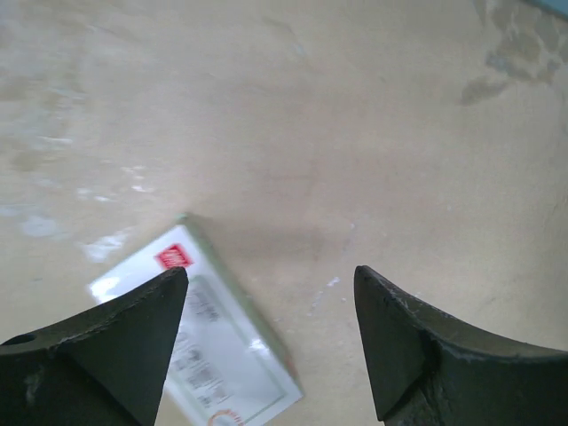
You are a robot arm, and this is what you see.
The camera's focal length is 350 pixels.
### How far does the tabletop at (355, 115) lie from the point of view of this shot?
Depth: 207 mm.

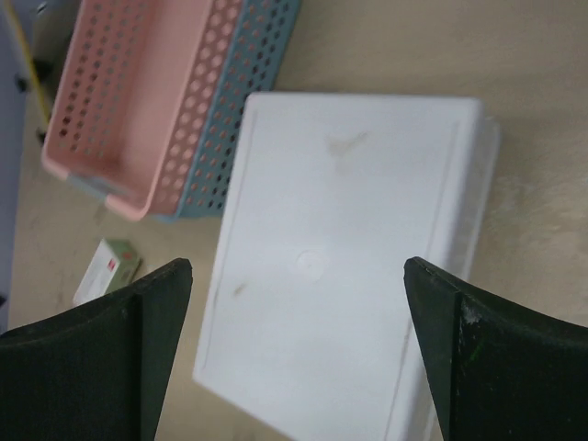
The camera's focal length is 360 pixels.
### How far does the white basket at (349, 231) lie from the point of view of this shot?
Depth: 259 mm.

